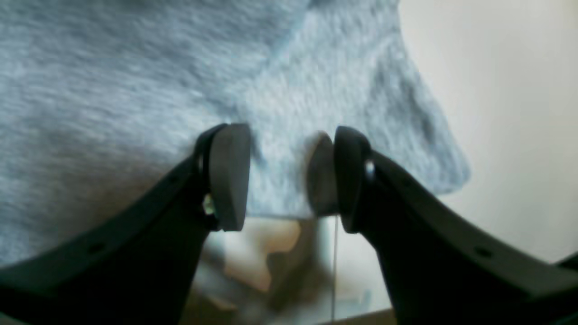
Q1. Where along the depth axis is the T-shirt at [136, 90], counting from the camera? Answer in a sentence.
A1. I'd say 10.3 centimetres.

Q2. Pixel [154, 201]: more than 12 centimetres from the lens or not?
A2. Nope

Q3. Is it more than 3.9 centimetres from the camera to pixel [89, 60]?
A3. Yep

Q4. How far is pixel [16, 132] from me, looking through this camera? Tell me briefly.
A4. 8.9 centimetres.

